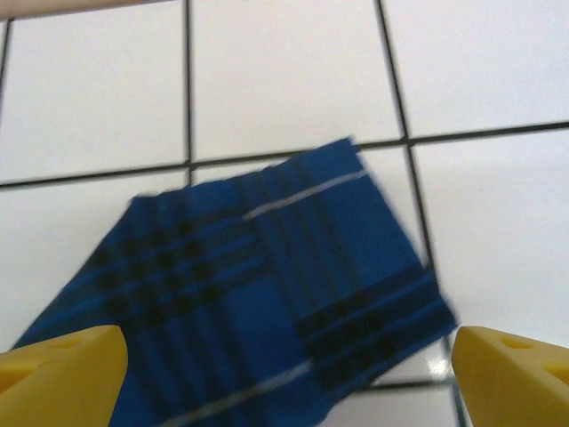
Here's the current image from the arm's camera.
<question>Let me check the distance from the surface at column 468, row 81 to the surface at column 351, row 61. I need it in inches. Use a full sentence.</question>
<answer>Between the surface at column 468, row 81 and the surface at column 351, row 61, the distance is 2.2 in.</answer>
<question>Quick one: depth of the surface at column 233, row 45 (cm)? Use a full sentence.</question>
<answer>From where the picture was taken, the surface at column 233, row 45 is about 17.7 cm away.</answer>
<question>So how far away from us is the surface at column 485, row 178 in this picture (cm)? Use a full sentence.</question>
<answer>The range from the camera to the surface at column 485, row 178 is 15.1 cm.</answer>
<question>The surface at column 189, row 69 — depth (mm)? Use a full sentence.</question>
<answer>Along the camera's viewing axis, the surface at column 189, row 69 is 175 mm out.</answer>
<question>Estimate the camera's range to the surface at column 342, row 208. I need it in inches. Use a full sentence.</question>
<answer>The depth of the surface at column 342, row 208 is 5.9 in.</answer>
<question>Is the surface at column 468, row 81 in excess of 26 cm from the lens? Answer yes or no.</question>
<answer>no</answer>
